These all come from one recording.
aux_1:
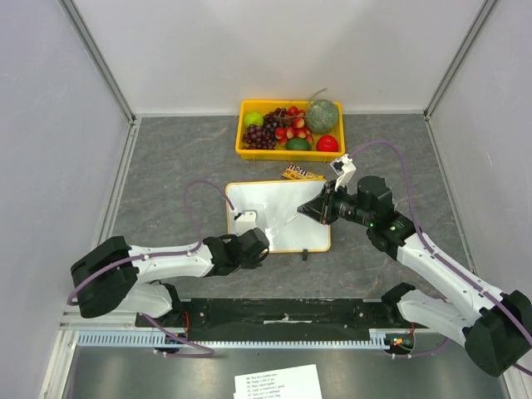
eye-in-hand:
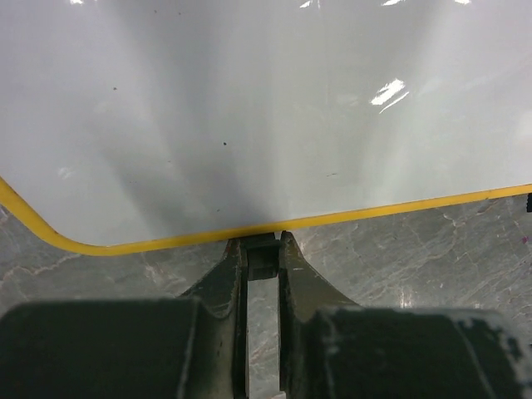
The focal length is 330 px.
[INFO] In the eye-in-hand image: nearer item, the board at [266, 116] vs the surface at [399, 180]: the board at [266, 116]
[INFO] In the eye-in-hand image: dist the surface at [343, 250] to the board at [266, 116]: 9.4 centimetres
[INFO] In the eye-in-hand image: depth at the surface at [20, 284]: 13.9 centimetres
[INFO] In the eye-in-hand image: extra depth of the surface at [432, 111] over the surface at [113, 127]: 2.3 centimetres
